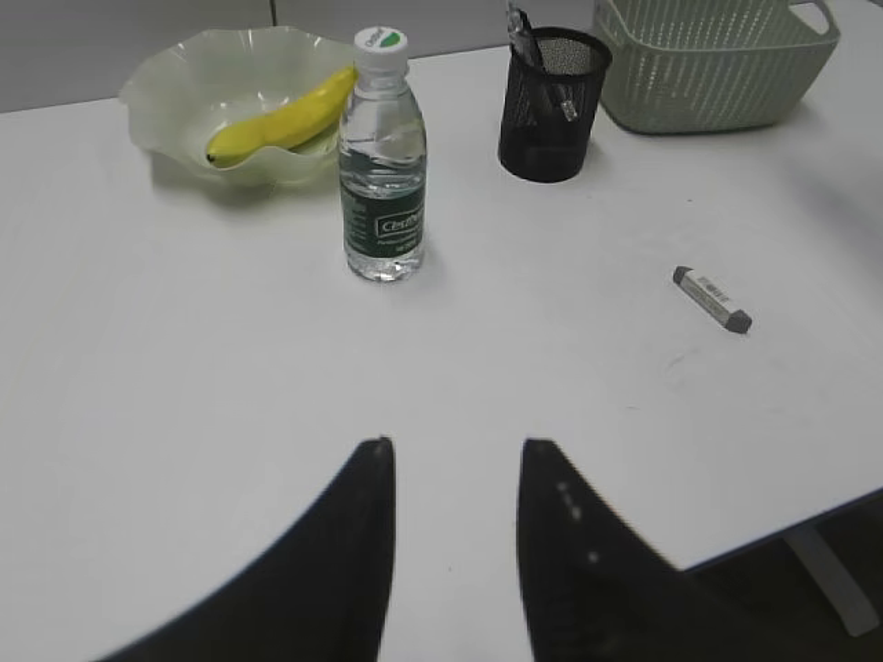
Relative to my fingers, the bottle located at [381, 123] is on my left.
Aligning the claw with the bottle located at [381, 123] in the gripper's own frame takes 4.1cm left and 3.1cm up.
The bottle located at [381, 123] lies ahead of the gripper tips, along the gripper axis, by 32.2cm.
